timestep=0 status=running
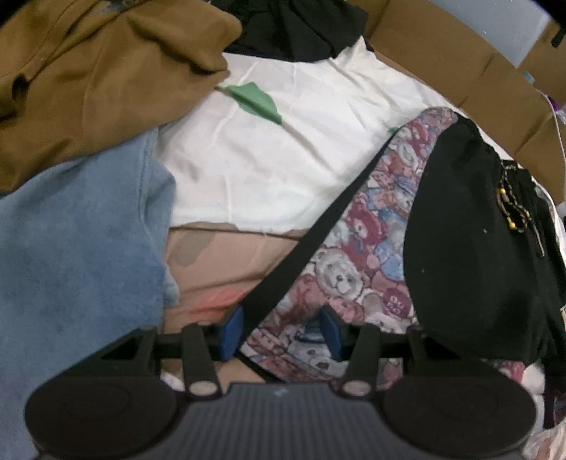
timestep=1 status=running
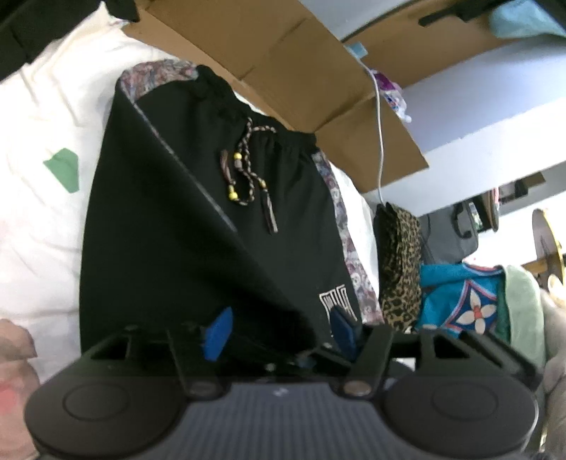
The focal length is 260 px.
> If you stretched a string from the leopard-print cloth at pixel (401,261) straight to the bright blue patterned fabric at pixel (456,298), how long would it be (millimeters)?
Approximately 282 millimeters.
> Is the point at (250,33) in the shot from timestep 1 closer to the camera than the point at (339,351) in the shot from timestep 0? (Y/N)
N.
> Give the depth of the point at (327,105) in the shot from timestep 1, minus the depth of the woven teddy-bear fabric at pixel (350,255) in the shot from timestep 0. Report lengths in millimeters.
396 millimeters.
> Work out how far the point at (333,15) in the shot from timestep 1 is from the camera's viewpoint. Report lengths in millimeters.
Approximately 445 millimeters.
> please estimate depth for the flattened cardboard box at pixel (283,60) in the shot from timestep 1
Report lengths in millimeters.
Approximately 513 millimeters.
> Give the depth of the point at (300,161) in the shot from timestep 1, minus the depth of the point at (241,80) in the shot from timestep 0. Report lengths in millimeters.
240 millimeters.
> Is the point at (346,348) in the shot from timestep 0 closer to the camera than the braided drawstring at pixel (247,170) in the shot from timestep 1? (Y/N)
Y.
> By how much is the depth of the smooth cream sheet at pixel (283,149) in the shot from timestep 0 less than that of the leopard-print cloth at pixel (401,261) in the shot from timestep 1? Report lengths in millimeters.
343 millimeters.
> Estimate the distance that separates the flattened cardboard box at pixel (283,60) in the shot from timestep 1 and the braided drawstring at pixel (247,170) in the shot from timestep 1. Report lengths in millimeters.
Approximately 343 millimeters.
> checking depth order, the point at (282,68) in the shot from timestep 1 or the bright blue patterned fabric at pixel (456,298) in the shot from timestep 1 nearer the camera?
The point at (282,68) in the shot from timestep 1.
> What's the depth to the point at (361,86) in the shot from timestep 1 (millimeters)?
Approximately 515 millimeters.
